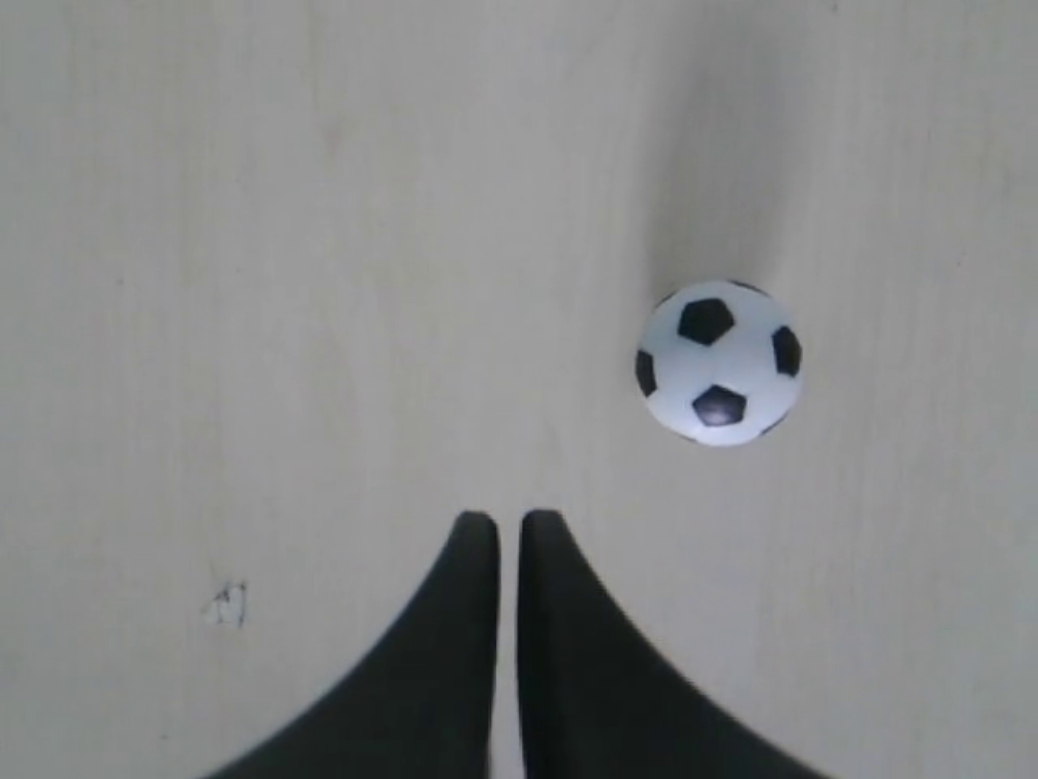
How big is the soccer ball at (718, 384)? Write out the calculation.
Real span ≈ 3.4 cm
Edge pixels: (718, 281), (718, 445)
Span in the image = 445 - 281 = 164 px
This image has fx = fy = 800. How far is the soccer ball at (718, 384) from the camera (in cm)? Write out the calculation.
Depth = focal length · real span / span in the image = 800 · 3.4 / 164 = 16.6 cm
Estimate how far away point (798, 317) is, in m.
0.192
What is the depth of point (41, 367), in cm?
19.1
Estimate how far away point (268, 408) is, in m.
0.193
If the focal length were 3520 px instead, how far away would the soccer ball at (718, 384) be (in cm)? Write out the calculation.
Depth = focal length · real span / span in the image = 3520 · 3.4 / 164 = 73.0 cm
